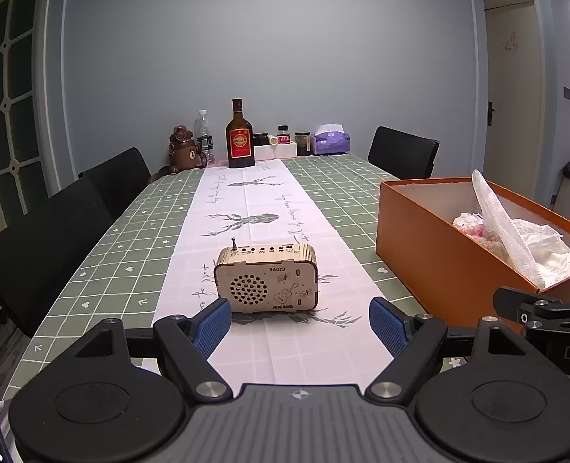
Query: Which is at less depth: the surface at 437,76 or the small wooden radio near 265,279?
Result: small wooden radio near 265,279
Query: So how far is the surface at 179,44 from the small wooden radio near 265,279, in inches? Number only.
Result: 44.0
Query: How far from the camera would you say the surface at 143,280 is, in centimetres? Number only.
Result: 42.3
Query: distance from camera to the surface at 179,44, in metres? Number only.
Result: 0.981
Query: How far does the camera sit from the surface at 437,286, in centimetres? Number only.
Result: 29.8
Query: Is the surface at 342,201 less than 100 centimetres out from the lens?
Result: Yes
